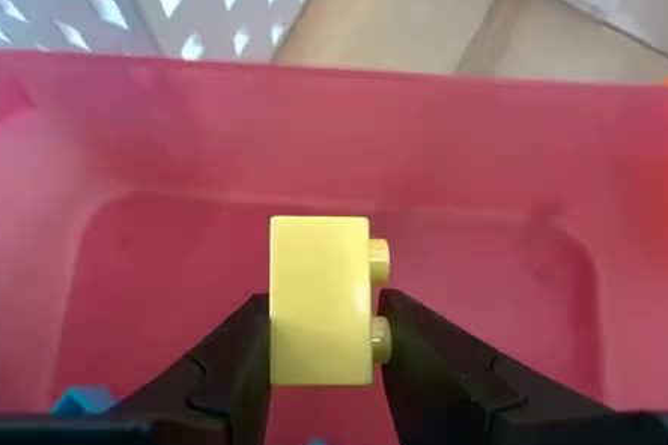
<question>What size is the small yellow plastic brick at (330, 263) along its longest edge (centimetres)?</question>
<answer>About 3.1 cm</answer>
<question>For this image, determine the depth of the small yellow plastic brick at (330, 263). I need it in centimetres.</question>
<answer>About 9.1 cm</answer>
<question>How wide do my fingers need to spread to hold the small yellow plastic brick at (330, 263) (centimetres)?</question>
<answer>About 1.9 cm</answer>
